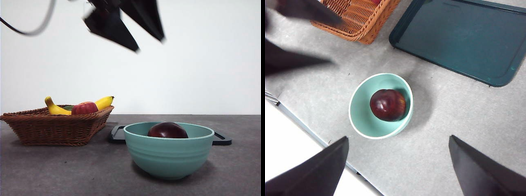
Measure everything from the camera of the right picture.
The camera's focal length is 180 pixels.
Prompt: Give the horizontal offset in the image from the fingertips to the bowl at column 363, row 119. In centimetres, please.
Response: 6.5 centimetres left, more or less.

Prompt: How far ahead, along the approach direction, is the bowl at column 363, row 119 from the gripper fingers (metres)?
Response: It's 0.194 metres.

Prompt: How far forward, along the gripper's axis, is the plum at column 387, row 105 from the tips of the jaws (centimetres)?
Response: Estimated 17.7 centimetres.

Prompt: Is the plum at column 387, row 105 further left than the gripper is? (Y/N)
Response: Y

